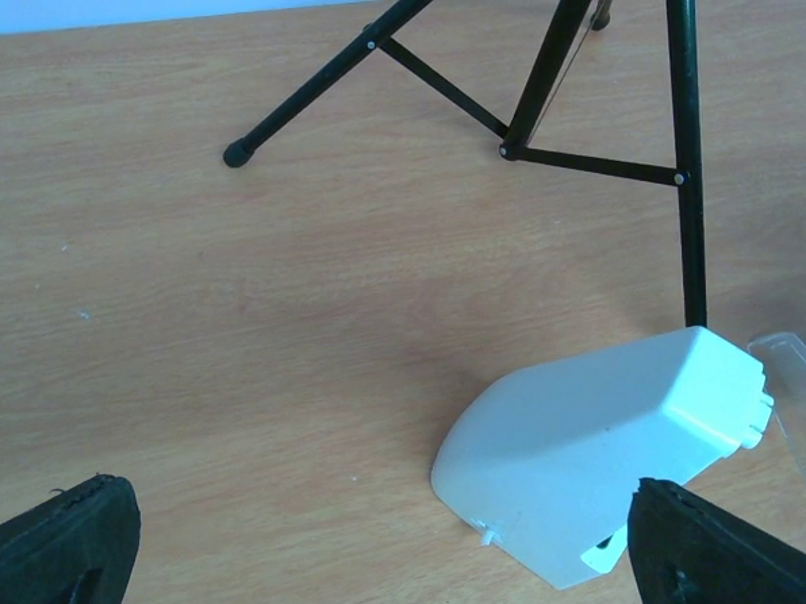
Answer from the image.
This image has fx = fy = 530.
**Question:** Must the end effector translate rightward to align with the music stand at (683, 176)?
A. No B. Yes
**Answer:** B

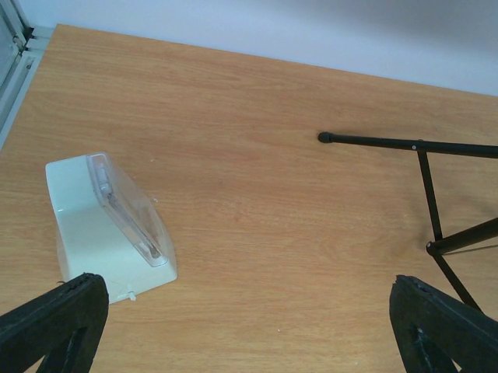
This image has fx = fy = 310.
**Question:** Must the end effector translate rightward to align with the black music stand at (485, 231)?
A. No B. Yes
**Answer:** B

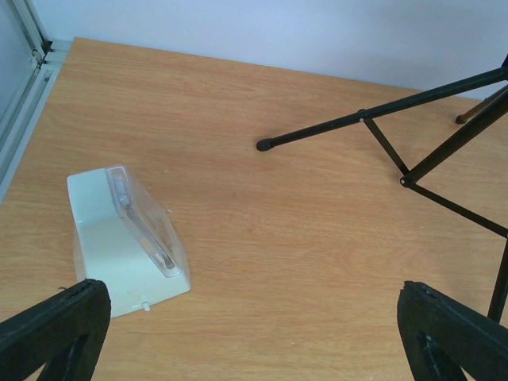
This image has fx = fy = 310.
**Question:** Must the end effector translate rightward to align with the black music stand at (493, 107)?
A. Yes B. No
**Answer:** A

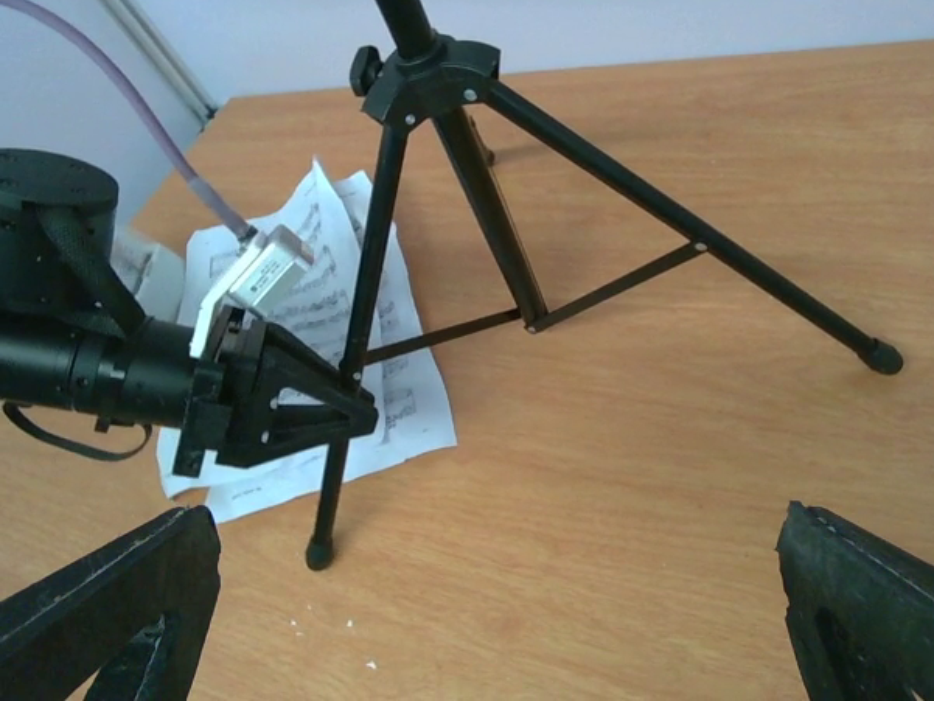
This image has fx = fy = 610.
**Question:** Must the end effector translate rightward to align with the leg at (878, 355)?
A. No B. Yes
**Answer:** B

